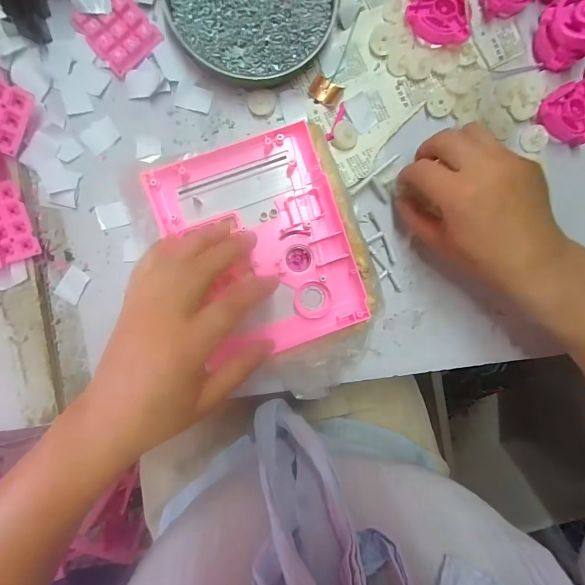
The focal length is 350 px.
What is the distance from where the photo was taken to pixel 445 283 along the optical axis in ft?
1.066

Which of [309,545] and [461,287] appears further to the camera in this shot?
[461,287]

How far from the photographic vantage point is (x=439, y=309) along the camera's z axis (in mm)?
327

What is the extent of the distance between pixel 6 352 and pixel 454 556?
0.357 meters

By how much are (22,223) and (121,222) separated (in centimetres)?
7.1

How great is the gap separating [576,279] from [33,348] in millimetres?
419

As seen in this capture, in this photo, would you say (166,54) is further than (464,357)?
No

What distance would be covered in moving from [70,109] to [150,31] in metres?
0.092

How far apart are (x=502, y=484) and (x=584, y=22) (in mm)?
766

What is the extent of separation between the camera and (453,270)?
32.2 cm

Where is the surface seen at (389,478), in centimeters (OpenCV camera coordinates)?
(6.8, 13.0, 24.1)

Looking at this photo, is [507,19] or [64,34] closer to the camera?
[64,34]

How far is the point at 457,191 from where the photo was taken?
236 mm

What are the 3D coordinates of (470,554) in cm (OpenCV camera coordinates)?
(10.1, 14.9, 19.7)

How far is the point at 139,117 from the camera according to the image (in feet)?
0.968

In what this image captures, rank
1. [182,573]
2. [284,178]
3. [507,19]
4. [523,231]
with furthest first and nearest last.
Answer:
1. [507,19]
2. [284,178]
3. [523,231]
4. [182,573]

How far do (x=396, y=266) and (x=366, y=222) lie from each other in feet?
0.161

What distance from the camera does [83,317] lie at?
11.91 inches

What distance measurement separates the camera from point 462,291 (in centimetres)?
32.4

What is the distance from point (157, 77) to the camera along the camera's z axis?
28.9 centimetres

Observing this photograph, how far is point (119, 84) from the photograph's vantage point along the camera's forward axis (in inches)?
11.48

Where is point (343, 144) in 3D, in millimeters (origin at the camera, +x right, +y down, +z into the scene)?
(44, -128, 300)

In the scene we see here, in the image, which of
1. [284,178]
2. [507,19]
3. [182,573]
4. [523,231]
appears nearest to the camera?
[182,573]
